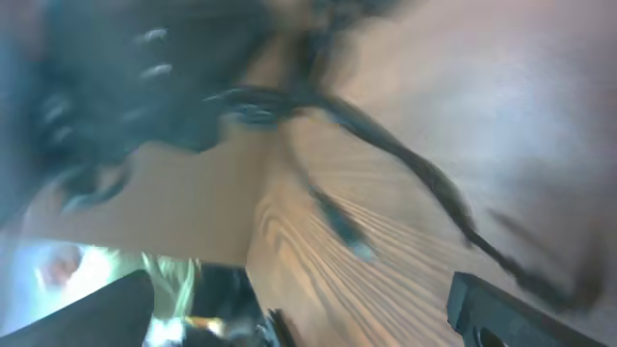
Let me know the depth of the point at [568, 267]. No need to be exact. approximately 15 centimetres
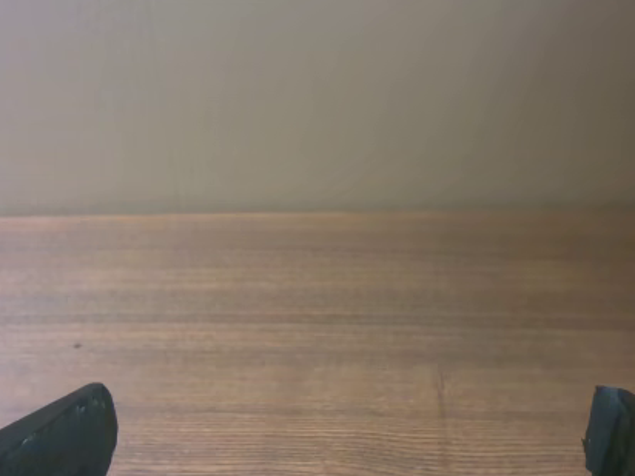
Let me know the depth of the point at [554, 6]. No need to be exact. approximately 52 centimetres
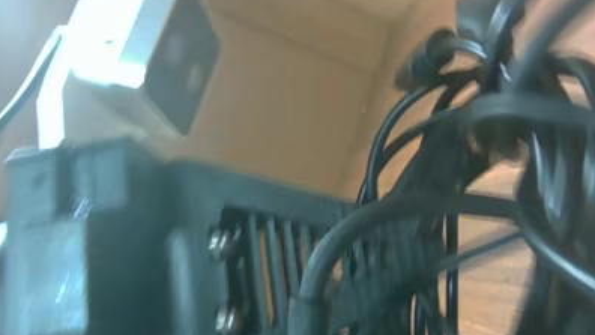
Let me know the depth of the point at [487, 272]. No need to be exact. approximately 37 centimetres
